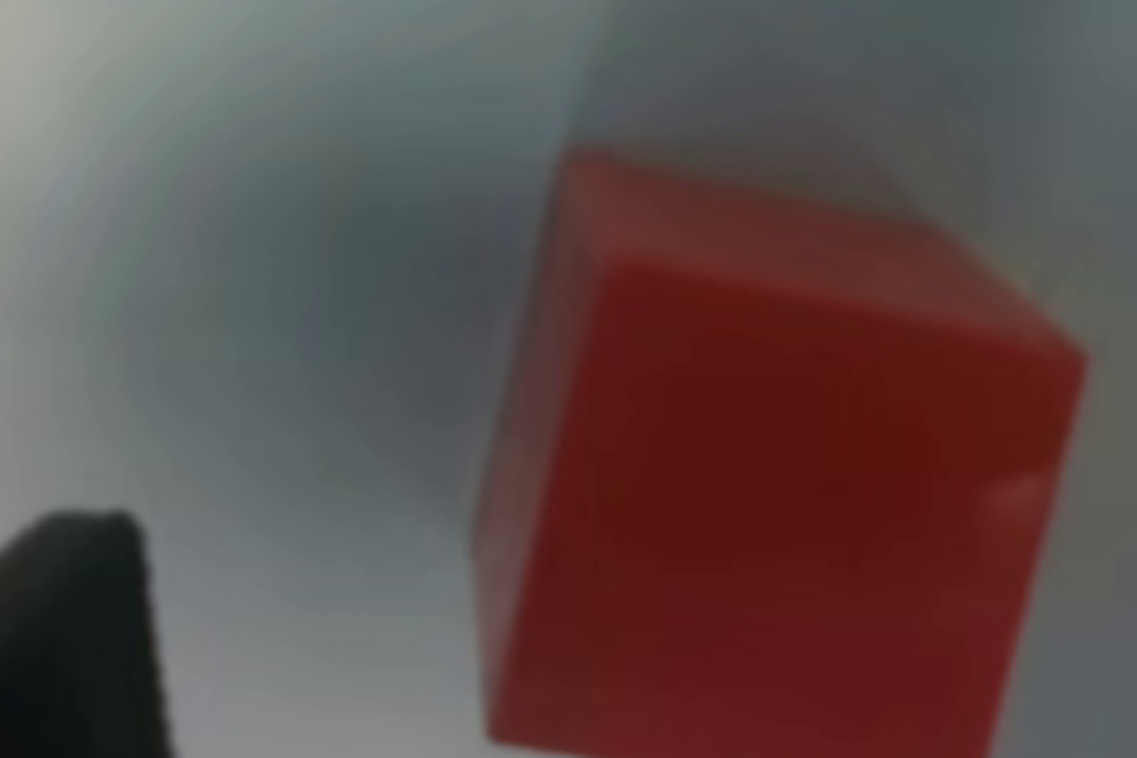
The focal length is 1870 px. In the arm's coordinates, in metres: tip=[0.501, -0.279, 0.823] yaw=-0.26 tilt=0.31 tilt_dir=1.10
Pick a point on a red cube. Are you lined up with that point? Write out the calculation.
Red cube: at (778, 531)
Where the gripper would land: (632, 485)
Gap right in the image ≈ 0.011 m
Gap up in the image ≈ -0.004 m
Image right, in the arm's axes = (cos(yaw), sin(yaw)) = (cos(-0.26), sin(-0.26)) = (0.966, -0.257)
Image up, in the arm's axes = (-sin(yaw), cos(yaw)) = (0.257, 0.966)
Move = gap right × image right + gap up × image up = 0.011 × (0.966, -0.257) + (-0.004) × (0.257, 0.966) = (0.010, -0.007) m
New position = tip + move = (0.501, -0.279) + (0.010, -0.007) = (0.511, -0.286) m
Distance to move = √(0.010² + (-0.007)²) = 0.012 m
Lined up (within 0.02 m)? 0.012 < 0.02, so yes
